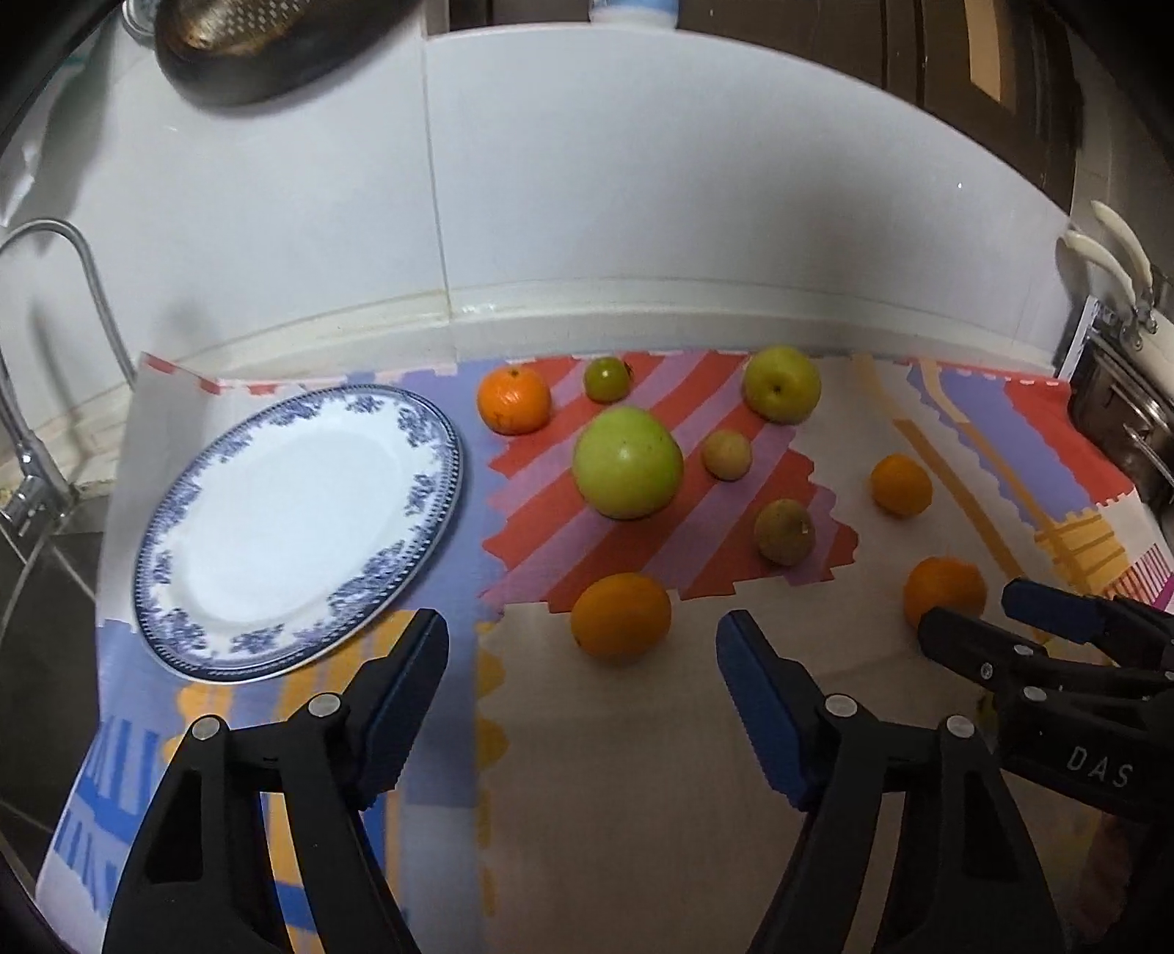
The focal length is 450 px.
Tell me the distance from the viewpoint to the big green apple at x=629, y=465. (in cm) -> 18.3cm
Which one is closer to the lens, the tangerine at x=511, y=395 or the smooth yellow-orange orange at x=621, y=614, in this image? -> the smooth yellow-orange orange
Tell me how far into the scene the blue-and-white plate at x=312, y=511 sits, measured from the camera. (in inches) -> 8.4in
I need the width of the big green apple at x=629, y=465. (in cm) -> 4.8cm
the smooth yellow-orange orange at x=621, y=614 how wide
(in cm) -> 3.6cm
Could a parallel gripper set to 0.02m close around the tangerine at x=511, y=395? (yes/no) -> no
